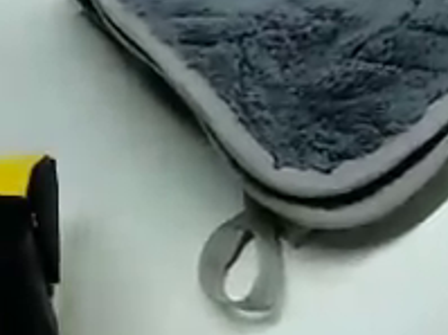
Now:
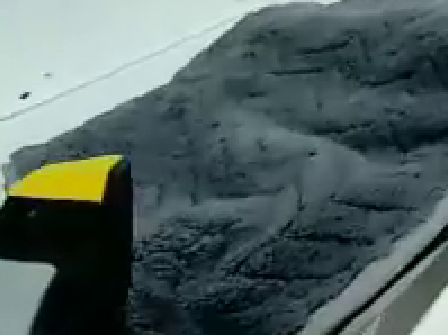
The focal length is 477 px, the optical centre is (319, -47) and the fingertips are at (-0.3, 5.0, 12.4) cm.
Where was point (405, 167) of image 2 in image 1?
out of view
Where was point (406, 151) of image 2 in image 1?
out of view
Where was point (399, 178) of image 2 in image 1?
out of view
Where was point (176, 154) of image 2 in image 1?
out of view
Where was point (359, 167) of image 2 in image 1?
out of view
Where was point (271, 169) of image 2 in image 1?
out of view
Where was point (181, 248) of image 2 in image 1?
[294, 27]
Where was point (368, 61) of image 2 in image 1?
out of view
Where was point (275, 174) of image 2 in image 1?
out of view
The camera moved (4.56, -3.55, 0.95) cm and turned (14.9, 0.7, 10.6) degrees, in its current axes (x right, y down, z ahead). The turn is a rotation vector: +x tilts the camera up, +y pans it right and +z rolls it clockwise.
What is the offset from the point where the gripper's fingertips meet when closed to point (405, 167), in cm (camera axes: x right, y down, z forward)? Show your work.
Same point in image 1: out of view, so can't triangulate
Depth by eye ≈ 16.8 cm
Right of the camera ≈ 3.3 cm
Down from the camera ≈ 8.2 cm
Offset = (right, down, depth) − fingertips = (3.3, 8.2, 16.8) − (-0.3, 5.0, 12.4) = (3.6, 3.2, 4.4) cm
If I closed now, would that point be between the fingertips? no
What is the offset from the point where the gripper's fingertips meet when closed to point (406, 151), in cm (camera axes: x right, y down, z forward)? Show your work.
Same point in image 1: out of view, so can't triangulate
Depth by eye ≈ 18.2 cm
Right of the camera ≈ 3.6 cm
Down from the camera ≈ 8.2 cm
Offset = (right, down, depth) − fingertips = (3.6, 8.2, 18.2) − (-0.3, 5.0, 12.4) = (3.9, 3.2, 5.8) cm
If I closed now, would that point be between the fingertips? no
